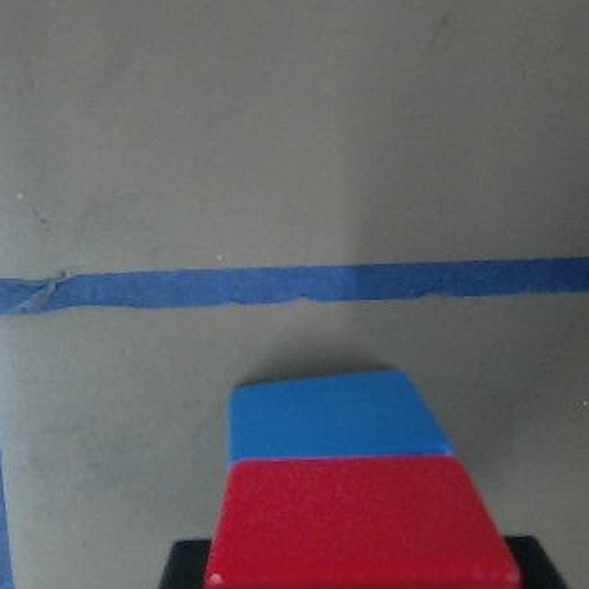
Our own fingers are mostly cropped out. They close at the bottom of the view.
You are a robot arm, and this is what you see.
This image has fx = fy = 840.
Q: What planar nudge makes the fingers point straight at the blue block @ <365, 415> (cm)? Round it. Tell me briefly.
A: I'd say 1 cm right and 2 cm up.
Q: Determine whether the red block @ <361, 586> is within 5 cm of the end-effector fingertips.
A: yep
